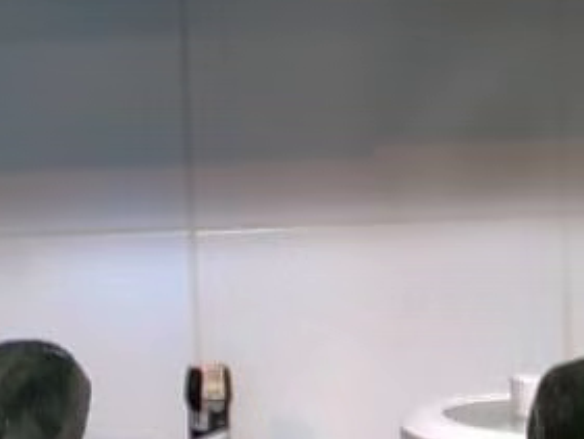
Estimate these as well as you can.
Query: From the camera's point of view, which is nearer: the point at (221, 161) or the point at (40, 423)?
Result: the point at (40, 423)
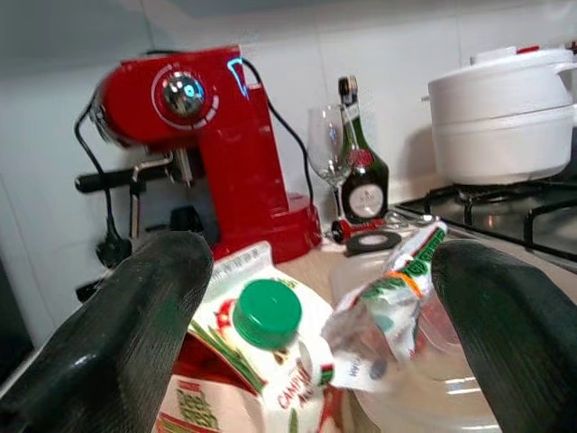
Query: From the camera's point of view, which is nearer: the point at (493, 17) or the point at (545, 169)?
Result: the point at (545, 169)
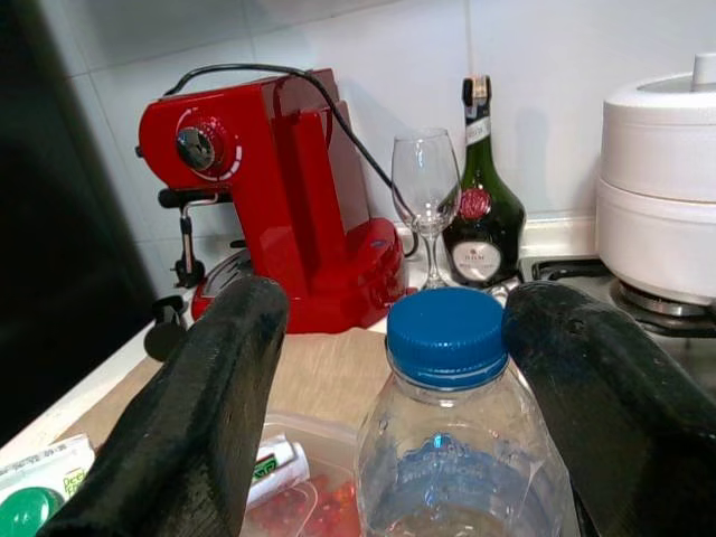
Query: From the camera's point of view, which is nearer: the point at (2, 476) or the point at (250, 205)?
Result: the point at (2, 476)
